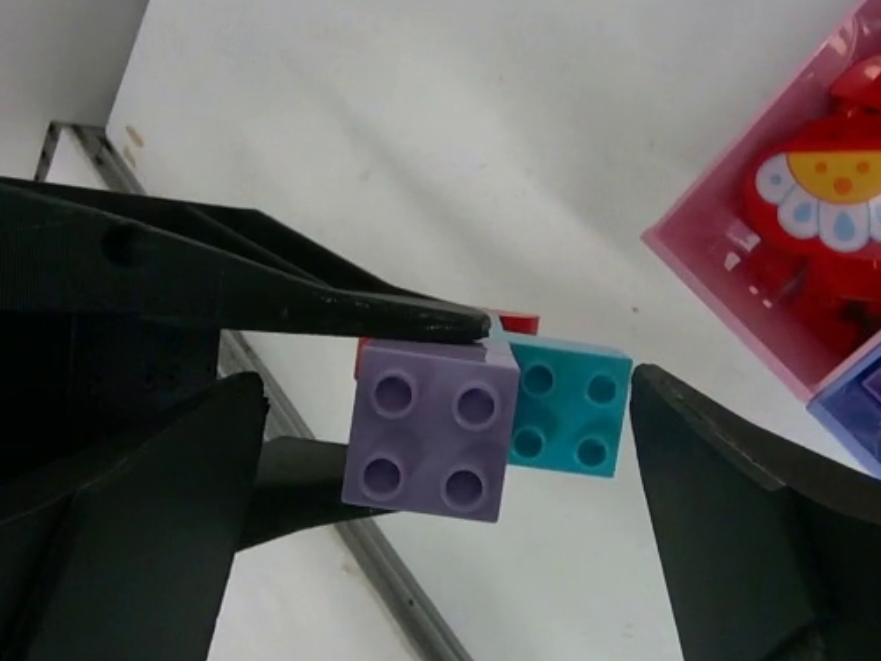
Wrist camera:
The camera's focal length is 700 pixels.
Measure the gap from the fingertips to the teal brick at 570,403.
3.4 cm

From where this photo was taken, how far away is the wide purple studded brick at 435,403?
13.5 cm

